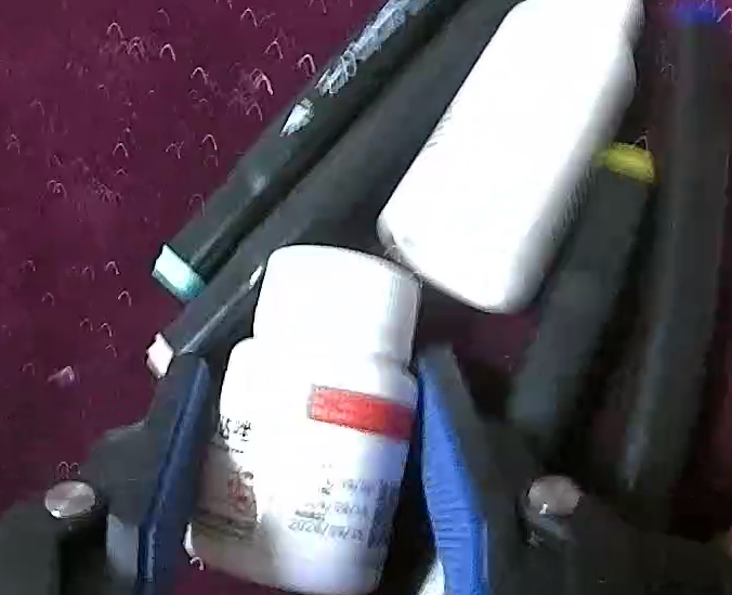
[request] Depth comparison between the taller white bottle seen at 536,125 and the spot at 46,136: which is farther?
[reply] spot at 46,136
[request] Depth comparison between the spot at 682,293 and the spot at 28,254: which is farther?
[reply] spot at 28,254
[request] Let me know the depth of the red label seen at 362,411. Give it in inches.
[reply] 4.2
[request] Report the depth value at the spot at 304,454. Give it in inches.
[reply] 4.1
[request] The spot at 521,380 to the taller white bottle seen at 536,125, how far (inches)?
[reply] 1.8
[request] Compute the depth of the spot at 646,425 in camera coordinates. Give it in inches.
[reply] 4.3
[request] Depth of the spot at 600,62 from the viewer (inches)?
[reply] 4.8
